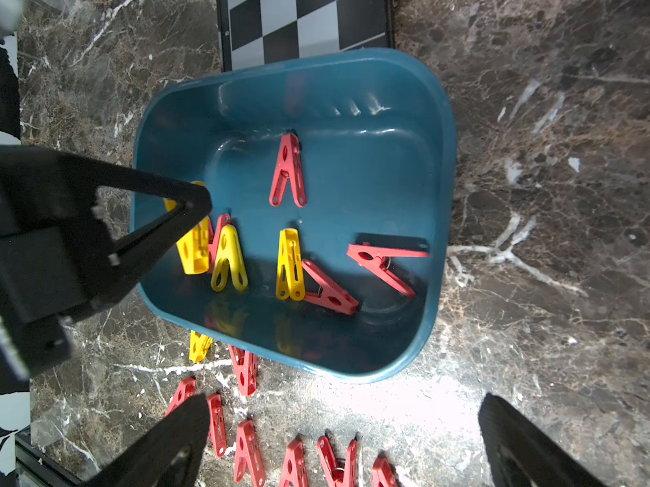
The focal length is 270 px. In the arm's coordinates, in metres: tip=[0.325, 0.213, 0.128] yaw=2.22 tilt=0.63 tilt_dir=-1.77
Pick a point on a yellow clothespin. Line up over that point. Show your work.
Yellow clothespin: at (193, 253)
Spot straight below the gripper: (386, 355)
Error right in the image ≈ -0.125 m
Error up in the image ≈ 0.047 m
Image right, in the arm's axes = (cos(yaw), sin(yaw)) = (cos(2.22), sin(2.22)) = (-0.605, 0.797)
Image up, in the arm's axes = (-sin(yaw), cos(yaw)) = (-0.797, -0.605)
Move = error right * image right + error up * image up = -0.125 * (-0.605, 0.797) + 0.047 * (-0.797, -0.605) = (0.038, -0.128) m
Goal = tip + move = (0.325, 0.213) + (0.038, -0.128) = (0.363, 0.085) m
Distance to move = sqrt(0.038^2 + (-0.128)^2) = 0.134 m
Lined up before the move (within 0.02 m)? 0.134 >= 0.02, so no
